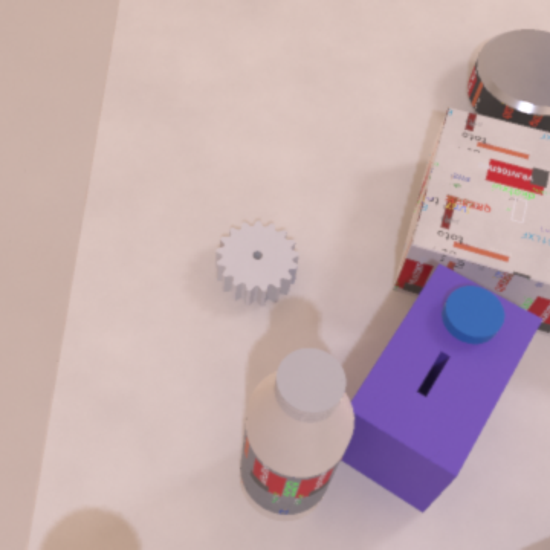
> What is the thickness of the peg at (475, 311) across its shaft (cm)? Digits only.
3
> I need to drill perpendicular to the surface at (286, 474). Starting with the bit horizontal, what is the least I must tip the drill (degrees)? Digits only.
0
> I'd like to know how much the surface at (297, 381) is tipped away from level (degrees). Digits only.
0
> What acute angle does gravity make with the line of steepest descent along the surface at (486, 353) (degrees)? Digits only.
90
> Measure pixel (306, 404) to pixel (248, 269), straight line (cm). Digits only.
19
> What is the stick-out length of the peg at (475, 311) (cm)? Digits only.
1
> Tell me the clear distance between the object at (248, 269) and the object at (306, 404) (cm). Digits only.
9
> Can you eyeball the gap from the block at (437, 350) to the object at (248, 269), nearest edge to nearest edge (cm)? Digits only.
8
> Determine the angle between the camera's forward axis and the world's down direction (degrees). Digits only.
30
